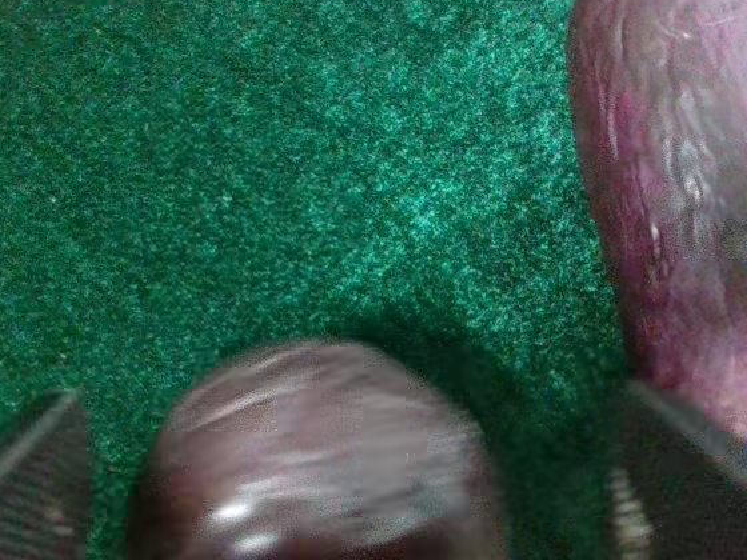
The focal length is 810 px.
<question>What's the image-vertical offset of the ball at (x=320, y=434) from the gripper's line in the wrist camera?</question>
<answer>up: 0.5 cm</answer>
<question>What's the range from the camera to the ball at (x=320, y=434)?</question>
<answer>11.8 cm</answer>
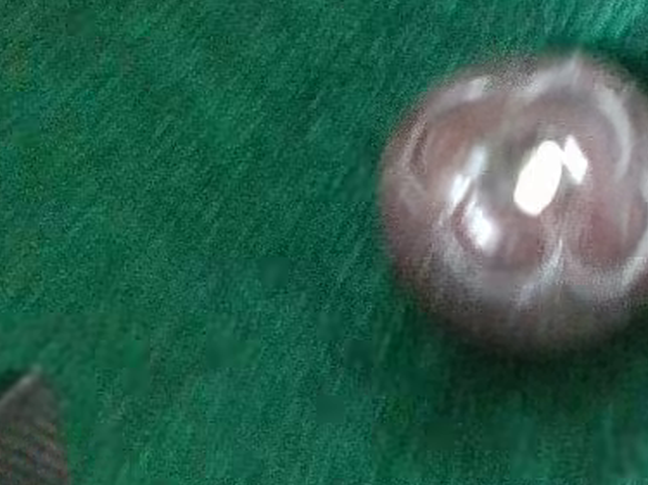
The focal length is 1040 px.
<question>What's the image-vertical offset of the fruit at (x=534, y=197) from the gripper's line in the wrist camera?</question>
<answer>up: 0.2 cm</answer>
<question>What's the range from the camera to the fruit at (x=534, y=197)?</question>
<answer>18.2 cm</answer>
